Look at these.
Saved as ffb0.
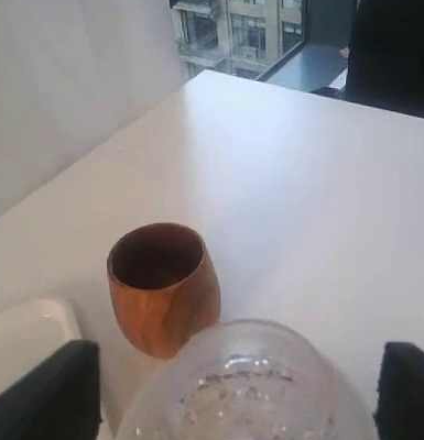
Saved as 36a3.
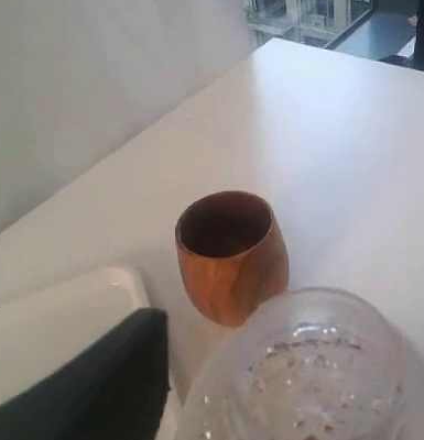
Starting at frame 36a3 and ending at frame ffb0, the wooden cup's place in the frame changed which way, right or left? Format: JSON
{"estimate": "left"}
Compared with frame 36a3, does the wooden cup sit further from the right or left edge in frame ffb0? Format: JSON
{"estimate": "right"}
